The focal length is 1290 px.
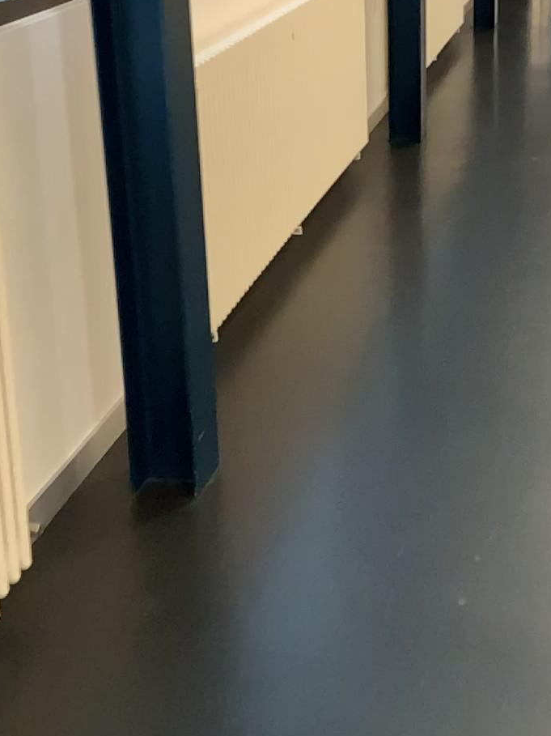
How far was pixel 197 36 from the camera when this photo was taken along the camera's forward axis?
3664 millimetres

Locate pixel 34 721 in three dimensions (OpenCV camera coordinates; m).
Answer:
(-0.40, 0.58, 2.28)

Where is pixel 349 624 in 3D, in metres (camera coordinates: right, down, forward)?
(0.14, 0.48, 2.48)

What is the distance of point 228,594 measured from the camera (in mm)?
2602

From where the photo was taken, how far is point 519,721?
2.20m

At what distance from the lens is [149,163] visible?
2693 mm

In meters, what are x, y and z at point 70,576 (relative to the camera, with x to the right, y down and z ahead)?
(-0.40, 0.41, 2.68)

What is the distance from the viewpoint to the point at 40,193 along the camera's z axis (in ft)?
9.05

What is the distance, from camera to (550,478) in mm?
2923

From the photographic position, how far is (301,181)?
4624mm

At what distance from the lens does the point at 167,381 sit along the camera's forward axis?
2.87m

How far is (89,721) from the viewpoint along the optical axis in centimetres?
228

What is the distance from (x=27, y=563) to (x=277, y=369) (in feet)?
3.53
